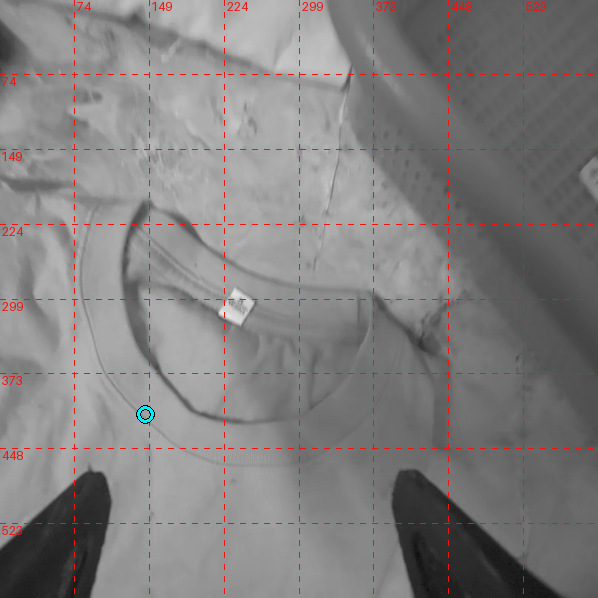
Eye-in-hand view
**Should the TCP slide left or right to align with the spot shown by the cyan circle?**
left

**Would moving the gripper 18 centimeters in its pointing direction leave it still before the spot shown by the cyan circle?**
No.

